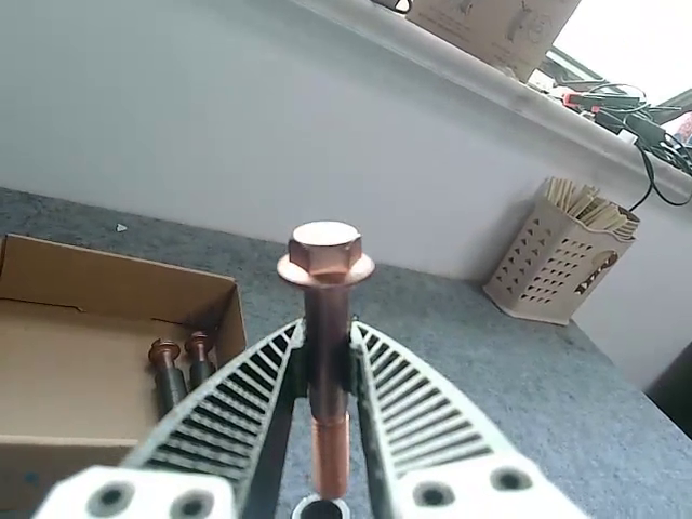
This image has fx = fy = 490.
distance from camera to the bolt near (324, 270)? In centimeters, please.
Around 11.1 centimeters.
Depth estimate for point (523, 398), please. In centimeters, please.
Approximately 55.2 centimeters.
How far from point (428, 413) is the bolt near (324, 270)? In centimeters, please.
About 3.8 centimeters apart.
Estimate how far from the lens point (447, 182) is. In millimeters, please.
It's roughly 625 millimeters from the lens.
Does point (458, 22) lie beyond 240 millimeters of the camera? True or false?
True
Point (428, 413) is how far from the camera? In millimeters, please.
Maybe 93 millimeters.
